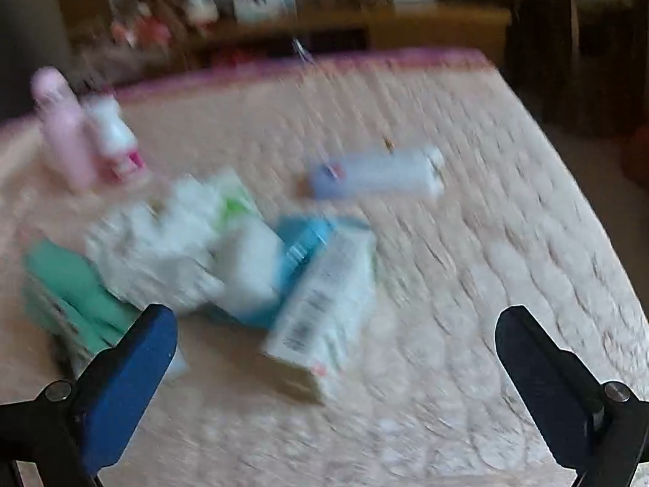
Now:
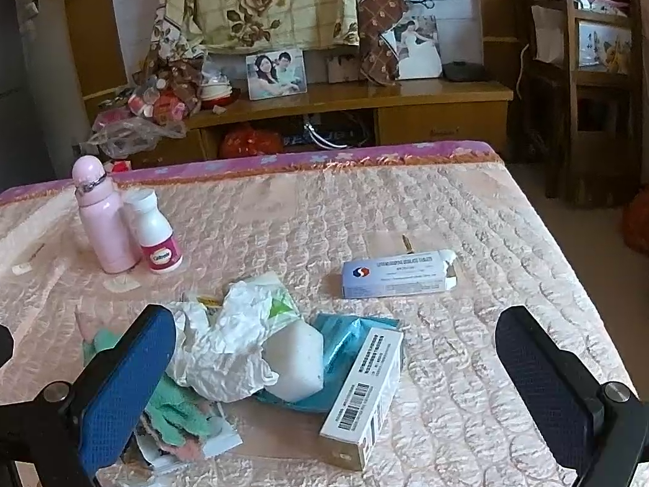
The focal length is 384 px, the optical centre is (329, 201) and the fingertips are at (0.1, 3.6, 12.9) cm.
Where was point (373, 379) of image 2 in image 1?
[334, 289]
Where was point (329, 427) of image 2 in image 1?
[271, 343]
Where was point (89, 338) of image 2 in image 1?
[30, 252]
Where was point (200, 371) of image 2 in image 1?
[135, 279]
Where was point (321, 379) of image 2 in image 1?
[276, 291]
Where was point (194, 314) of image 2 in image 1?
[134, 213]
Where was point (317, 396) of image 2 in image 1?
[273, 312]
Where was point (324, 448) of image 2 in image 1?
[270, 371]
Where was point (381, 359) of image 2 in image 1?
[346, 266]
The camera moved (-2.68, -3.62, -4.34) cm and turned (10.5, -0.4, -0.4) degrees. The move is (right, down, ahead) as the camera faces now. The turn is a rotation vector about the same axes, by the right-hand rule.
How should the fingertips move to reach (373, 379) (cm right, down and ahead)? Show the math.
Match in image 1: (334, 289)
Lens distortion: too large to triangulate
Estimated depth ≈ 25.8 cm
Right of the camera ≈ 3.2 cm
Down from the camera ≈ 13.0 cm
Offset = (right, down, depth) - fingertips = (3.2, 13.0, 25.8) - (0.1, 3.6, 12.9) = (3.1, 9.4, 12.9) cm
Would closing now pinch that exact spot? no
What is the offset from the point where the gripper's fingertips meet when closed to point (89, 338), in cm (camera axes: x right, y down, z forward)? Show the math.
Match in image 1: (30, 252)
Lens distortion: too large to triangulate
Estimated depth ≈ 24.3 cm
Right of the camera ≈ -18.8 cm
Down from the camera ≈ 10.7 cm
Offset = (right, down, depth) - fingertips = (-18.8, 10.7, 24.3) - (0.1, 3.6, 12.9) = (-18.9, 7.1, 11.4) cm
Would closing now pinch that exact spot? no
